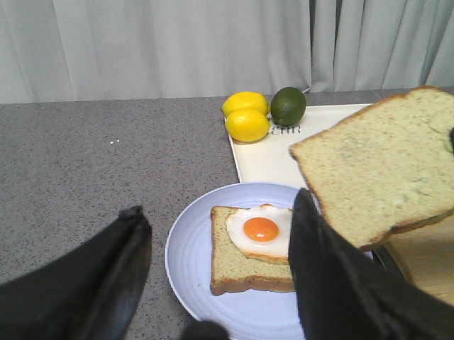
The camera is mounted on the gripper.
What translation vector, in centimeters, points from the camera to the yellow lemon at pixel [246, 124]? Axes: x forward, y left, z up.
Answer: [58.6, -3.2, 5.1]
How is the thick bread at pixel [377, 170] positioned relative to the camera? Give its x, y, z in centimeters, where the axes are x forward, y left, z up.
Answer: [27.5, -11.8, -1.3]
